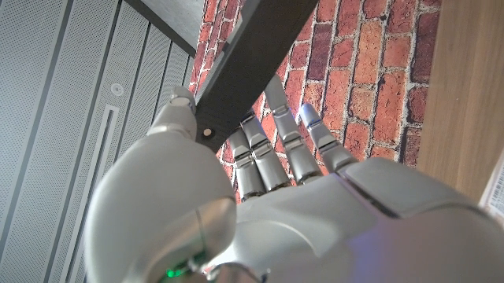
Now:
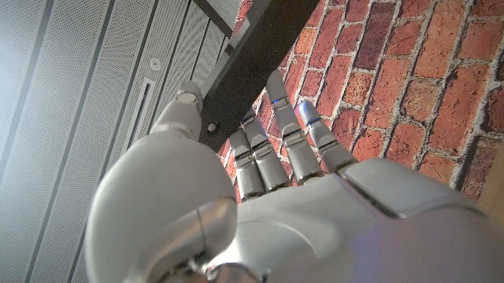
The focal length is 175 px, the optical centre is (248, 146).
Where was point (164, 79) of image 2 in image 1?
[128, 107]
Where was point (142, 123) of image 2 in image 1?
[108, 152]
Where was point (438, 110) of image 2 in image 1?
[375, 109]
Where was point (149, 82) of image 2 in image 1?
[112, 109]
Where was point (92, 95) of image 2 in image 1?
[45, 130]
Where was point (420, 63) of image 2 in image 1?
[357, 72]
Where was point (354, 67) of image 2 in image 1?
[307, 80]
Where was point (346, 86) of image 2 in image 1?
[303, 96]
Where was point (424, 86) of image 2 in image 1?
[363, 91]
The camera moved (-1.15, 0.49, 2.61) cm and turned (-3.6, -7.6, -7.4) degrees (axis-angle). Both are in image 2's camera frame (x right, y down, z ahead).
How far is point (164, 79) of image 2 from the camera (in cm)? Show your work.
In image 1: (128, 107)
Lens distortion: small, but non-square pixels can throw off triangulation
Estimated depth ≈ 128.4 cm
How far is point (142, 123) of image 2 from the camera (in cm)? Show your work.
In image 1: (108, 152)
Lens distortion: small
Corrected for the turn = (108, 152) rotated by (3.6, 7.6, 7.4) degrees = (143, 126)
Shift in y = 126 - 123 = 3 px, too small to triangulate
Estimated depth ≈ 124.3 cm
